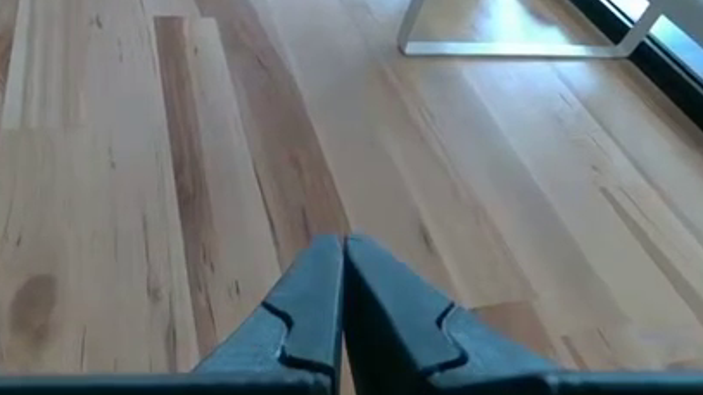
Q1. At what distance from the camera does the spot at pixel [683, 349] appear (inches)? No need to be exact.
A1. 12 in

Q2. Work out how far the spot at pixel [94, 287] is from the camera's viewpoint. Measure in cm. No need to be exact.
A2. 24 cm

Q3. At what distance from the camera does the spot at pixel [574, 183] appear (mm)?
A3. 374 mm

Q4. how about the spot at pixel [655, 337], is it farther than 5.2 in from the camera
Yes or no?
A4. yes

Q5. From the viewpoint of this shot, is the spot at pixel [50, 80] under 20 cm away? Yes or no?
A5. no

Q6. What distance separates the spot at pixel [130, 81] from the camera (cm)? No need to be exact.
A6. 33 cm

